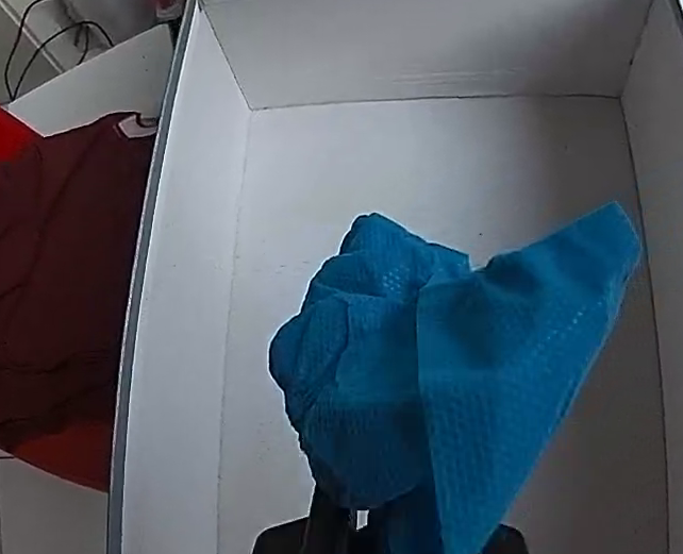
Depth to the blue cloth near x=455, y=350, please. Reply in plain English.
=> Depth: 0.086 meters.
Distance from camera: which is greater, the spot at x=663, y=413 or the spot at x=50, y=477? Reply in plain English.
=> That's the spot at x=50, y=477.
distance from camera to the open white box near x=179, y=244? Reply in plain English.
=> Maybe 0.249 meters.
Identify the one closer to the camera: the spot at x=442, y=168 or the spot at x=117, y=189. Reply in plain English.
=> Closer: the spot at x=442, y=168
From the camera's point of view, is the spot at x=607, y=284 more than 0.2 meters away?
=> Nope.
So is the spot at x=556, y=456 further from the camera than 0.1 meters, would you say?
=> Yep.
